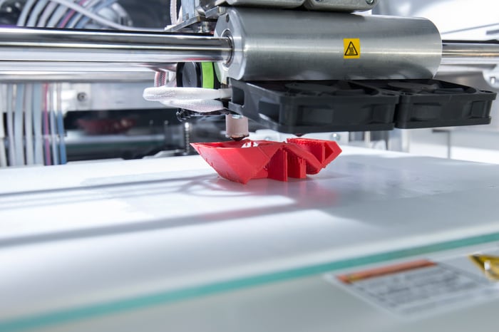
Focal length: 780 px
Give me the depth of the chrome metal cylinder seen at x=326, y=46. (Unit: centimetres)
Around 27.1 cm.
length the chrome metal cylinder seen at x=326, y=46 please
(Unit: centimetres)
Around 7.8 cm.
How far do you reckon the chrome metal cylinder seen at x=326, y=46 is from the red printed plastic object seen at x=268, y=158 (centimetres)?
Around 4.7 cm.
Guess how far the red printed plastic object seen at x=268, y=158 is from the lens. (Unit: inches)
Around 11.4 in.
